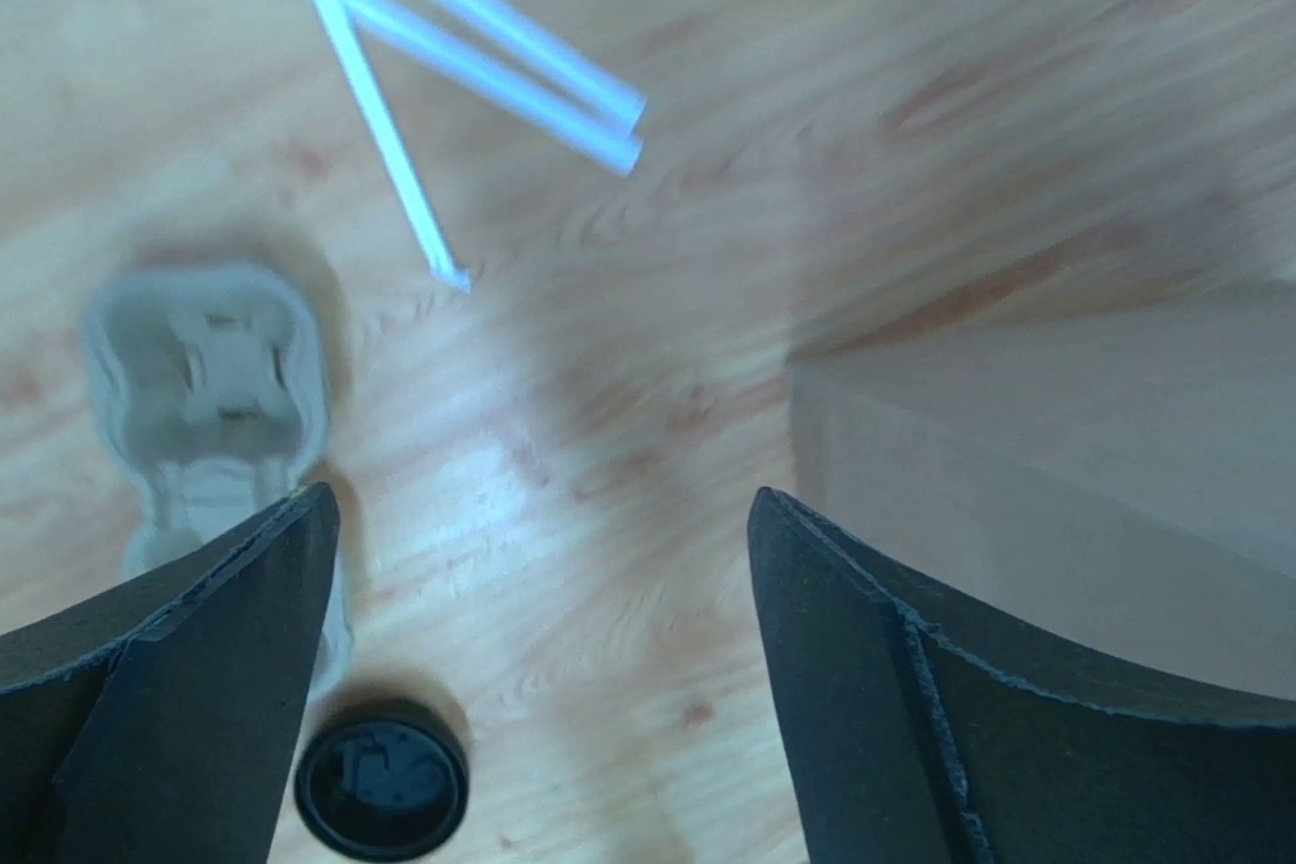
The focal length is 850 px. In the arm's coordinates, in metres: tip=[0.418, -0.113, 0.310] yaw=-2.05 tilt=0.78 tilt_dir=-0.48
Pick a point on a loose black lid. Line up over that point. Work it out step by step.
Loose black lid: at (380, 786)
Going straight down, the gripper lands at: (543, 386)
Gap right in the image ≈ -0.086 m
Gap up in the image ≈ -0.218 m
Image right, in the arm's axes = (cos(yaw), sin(yaw)) = (cos(-2.05), sin(-2.05)) = (-0.461, -0.887)
Image up, in the arm's axes = (-sin(yaw), cos(yaw)) = (0.887, -0.461)
Move = gap right · image right + gap up · image up = -0.086 · (-0.461, -0.887) + (-0.218) · (0.887, -0.461) = (-0.154, 0.177) m
New position = tip + move = (0.418, -0.113) + (-0.154, 0.177) = (0.264, 0.064) m
Distance to move = √((-0.154)² + 0.177²) = 0.235 m
Already lined up (within 0.02 m)? 0.235 ≥ 0.02, so no
